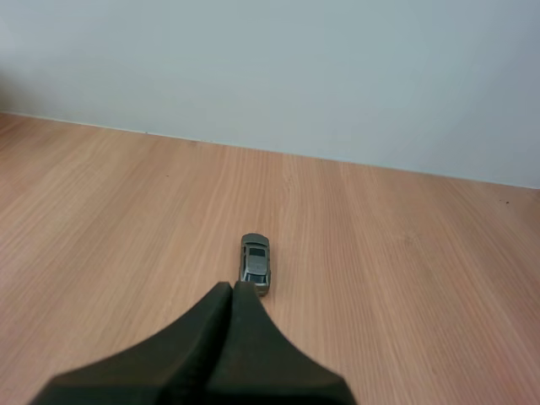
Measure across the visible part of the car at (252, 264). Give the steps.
Real size ~ 2.4 cm
Opposite edges: (240, 264), (269, 264)
Size in pixels = 269 - 240 = 29 px
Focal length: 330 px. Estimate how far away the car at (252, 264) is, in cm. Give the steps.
Depth = focal length * real size / size in pixels = 330 * 2.4 / 29 = 27.3 cm
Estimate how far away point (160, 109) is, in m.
0.457
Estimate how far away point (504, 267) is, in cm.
34.5
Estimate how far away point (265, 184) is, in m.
0.411
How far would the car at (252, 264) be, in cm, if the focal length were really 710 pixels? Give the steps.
Depth = focal length * real size / size in pixels = 710 * 2.4 / 29 = 58.8 cm
